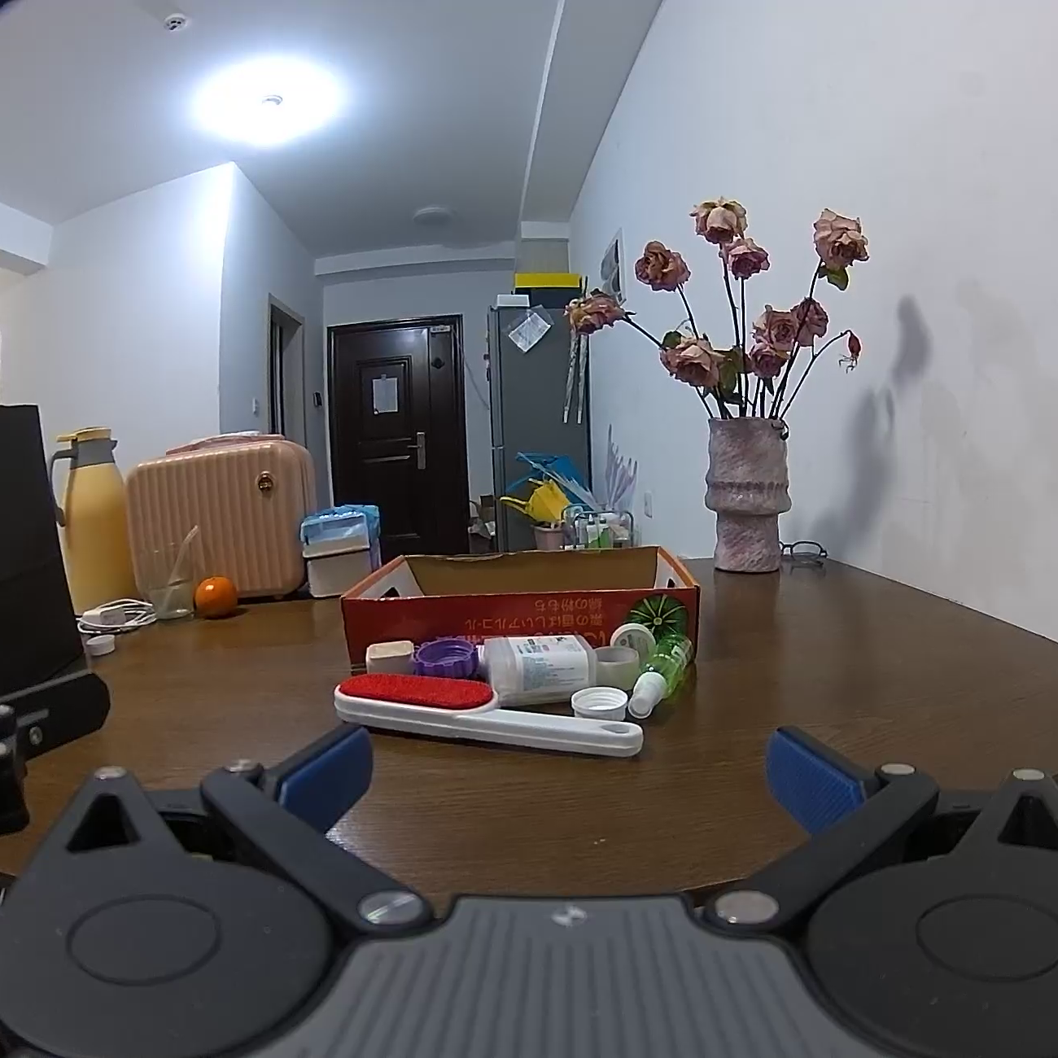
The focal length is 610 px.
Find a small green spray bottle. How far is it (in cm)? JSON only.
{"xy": [664, 670], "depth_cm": 47.1}
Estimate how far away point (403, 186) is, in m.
3.147
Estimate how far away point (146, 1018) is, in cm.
3.2
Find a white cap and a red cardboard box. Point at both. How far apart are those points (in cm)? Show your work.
White cap: at (599, 701), depth ≈ 43.9 cm
Red cardboard box: at (490, 623), depth ≈ 53.8 cm
Offset across the image ≈ 10.6 cm
Depth offset = 53.8 − 43.9 = 9.9 cm
Total distance = √(offset across the image² + depth offset²) = √(10.6² + 9.9²) = 14.5 cm
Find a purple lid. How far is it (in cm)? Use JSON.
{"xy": [446, 657], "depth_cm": 50.5}
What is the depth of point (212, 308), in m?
2.489
